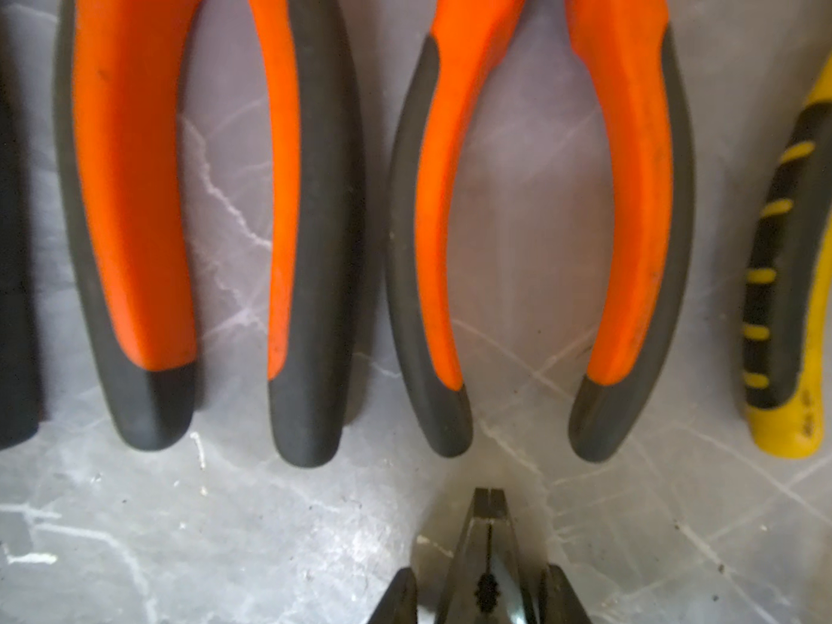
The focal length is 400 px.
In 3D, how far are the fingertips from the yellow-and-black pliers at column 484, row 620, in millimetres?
18 mm
